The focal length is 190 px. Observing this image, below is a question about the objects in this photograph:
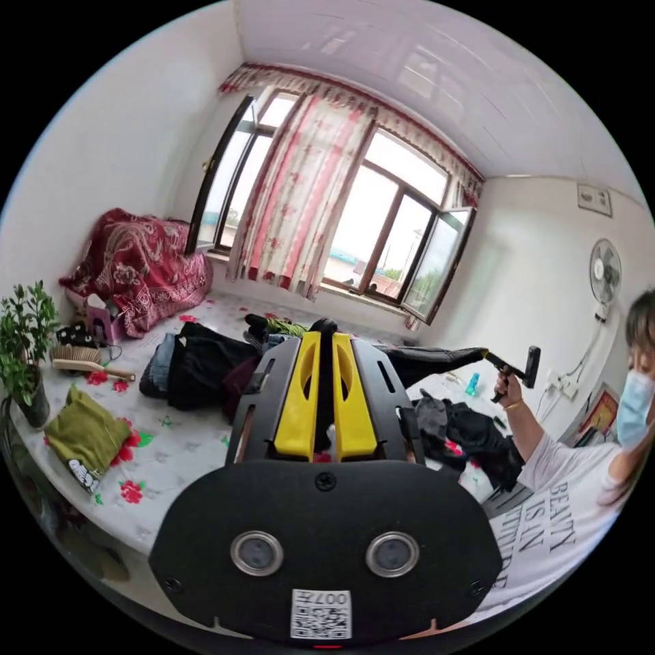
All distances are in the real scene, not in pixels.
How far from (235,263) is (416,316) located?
7.510 feet

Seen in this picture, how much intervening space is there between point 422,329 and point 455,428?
181.5 centimetres

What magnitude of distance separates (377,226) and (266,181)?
1429 millimetres

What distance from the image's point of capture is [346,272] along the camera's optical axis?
2407 mm

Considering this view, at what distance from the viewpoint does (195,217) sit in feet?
4.030

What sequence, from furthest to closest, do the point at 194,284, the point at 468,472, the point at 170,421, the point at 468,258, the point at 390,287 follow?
the point at 390,287, the point at 468,258, the point at 194,284, the point at 468,472, the point at 170,421

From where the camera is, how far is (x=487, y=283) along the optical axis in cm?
175.5

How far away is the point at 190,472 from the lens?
18.18 inches

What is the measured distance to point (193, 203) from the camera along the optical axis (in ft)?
4.493

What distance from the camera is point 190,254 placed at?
1.400 m

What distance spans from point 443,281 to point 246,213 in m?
2.349

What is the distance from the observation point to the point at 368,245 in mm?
2293

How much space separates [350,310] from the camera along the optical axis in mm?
2380

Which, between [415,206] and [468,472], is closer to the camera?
[468,472]

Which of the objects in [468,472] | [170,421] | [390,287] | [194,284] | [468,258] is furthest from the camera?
[390,287]

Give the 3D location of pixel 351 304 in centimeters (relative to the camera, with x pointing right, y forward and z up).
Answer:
(25.5, 234.1, 35.4)

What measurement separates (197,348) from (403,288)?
2.652 m

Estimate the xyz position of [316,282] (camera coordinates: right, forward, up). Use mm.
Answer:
(-146, 2035, 555)

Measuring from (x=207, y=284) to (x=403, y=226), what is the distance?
2534 mm

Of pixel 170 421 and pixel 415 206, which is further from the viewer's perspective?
pixel 415 206

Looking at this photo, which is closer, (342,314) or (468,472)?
(468,472)

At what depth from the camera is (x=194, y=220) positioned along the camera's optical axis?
1224mm

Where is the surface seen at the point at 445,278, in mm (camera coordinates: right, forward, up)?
(1395, 2028, 670)
